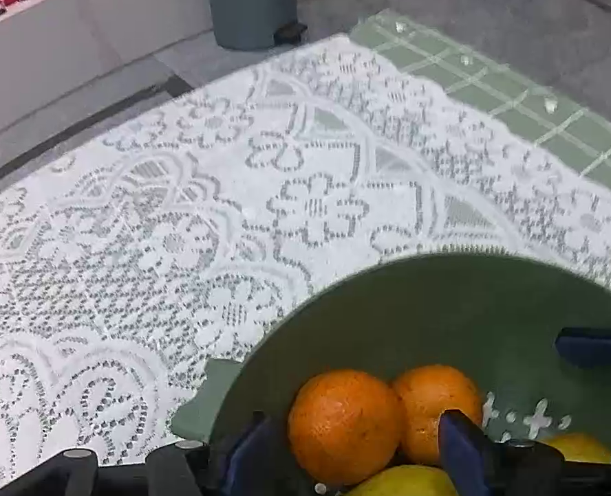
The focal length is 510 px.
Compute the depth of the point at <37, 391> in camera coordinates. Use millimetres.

266mm

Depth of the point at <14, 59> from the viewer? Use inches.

45.7in

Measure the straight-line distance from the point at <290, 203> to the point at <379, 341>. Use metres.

0.159m

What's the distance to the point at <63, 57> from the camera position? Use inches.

49.3in

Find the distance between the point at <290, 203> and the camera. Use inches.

13.8in

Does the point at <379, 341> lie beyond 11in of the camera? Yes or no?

no

